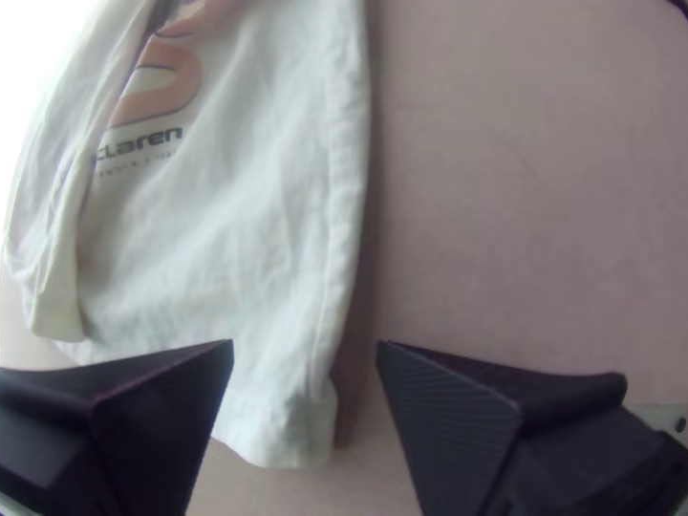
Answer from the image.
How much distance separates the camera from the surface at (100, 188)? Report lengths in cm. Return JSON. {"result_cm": 16.0}
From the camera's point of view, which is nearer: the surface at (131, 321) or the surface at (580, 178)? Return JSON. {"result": "surface at (580, 178)"}
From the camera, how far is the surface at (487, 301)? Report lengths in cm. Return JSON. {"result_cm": 11.8}
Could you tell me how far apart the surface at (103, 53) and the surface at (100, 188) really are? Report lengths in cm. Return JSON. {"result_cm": 13.2}
